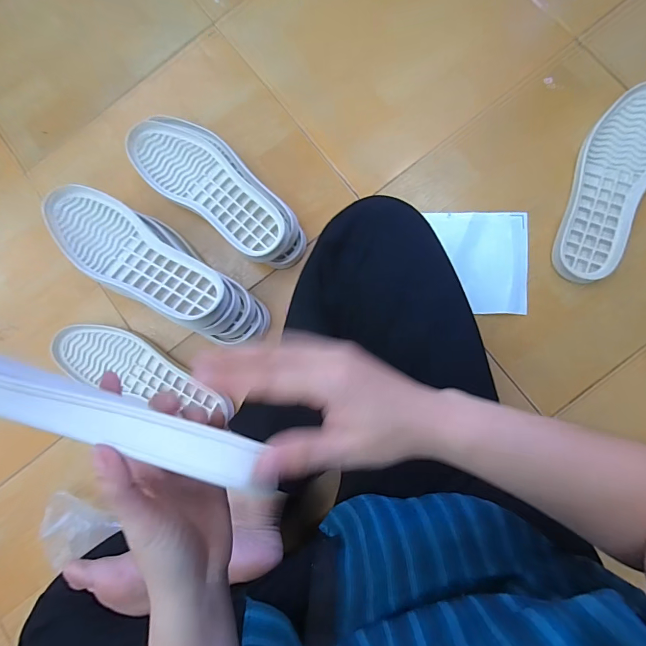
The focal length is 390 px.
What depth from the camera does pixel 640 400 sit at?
1.680ft

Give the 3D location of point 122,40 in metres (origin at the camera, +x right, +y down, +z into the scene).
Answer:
(-0.339, -0.478, 0.656)

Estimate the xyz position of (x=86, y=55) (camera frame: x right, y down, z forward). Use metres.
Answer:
(-0.401, -0.454, 0.657)

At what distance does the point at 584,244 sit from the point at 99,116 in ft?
2.53

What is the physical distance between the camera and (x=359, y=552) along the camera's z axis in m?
0.35

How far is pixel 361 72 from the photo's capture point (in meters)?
0.61

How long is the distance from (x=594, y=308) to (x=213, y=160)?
22.62 inches

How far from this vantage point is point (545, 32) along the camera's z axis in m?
0.58

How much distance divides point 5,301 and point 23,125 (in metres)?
0.30

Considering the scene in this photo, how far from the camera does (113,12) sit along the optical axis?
657 millimetres

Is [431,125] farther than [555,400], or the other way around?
[431,125]

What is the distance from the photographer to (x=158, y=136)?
0.57 m

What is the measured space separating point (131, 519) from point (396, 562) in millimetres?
217

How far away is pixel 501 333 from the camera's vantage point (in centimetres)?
54.6

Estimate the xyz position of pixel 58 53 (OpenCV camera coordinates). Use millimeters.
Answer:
(-450, -459, 658)

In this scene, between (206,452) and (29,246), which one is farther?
(29,246)

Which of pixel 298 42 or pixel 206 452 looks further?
pixel 298 42

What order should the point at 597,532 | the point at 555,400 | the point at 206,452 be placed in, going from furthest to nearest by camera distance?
the point at 555,400 > the point at 597,532 > the point at 206,452

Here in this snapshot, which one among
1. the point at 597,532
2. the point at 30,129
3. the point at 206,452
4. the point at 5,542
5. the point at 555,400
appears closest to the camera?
the point at 206,452

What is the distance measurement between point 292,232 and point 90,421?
1.226 feet

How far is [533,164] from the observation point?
563 mm

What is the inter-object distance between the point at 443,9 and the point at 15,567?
1.06m

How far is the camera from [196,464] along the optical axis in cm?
22.6
